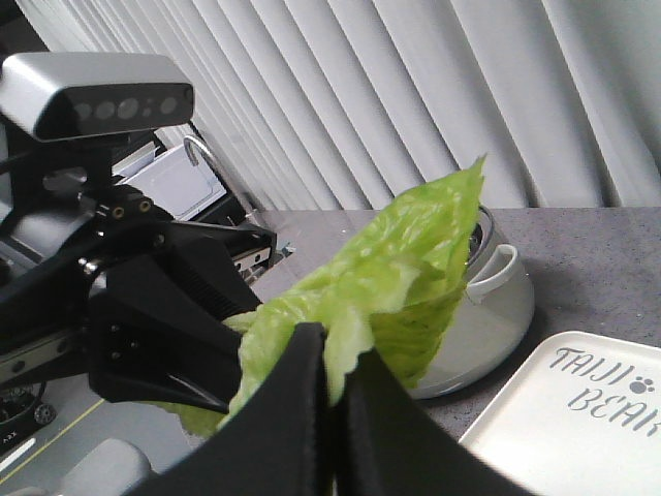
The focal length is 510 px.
Operator: The point at (350, 155) to the point at (411, 419), how far (cm)? Just the number.
Robot: 115.8
Operator: If I'm looking through this camera, how far away is the point at (633, 350) (cm)? Just the number.
Robot: 49.1
Operator: What's the distance to the point at (483, 40) from the camera position (cm)? Just the number.
Robot: 70.5
Operator: Tell me how far it is between the point at (633, 350) and the point at (598, 99). I need it in cm. Just the number.
Robot: 31.7
Operator: Compare the point at (411, 419) with the point at (564, 267): which one is closer to the camera?
Robot: point at (411, 419)
Operator: Looking at this photo, what's the depth of the point at (598, 99) (cm)? Just the number.
Robot: 63.9
Operator: From the camera's viewpoint, is the point at (350, 155) closer in than the point at (175, 31)? (Y/N)
Robot: Y
Operator: What is the true 3D distance from the point at (564, 267) to the point at (483, 40) (cm)? Just the number.
Robot: 32.4
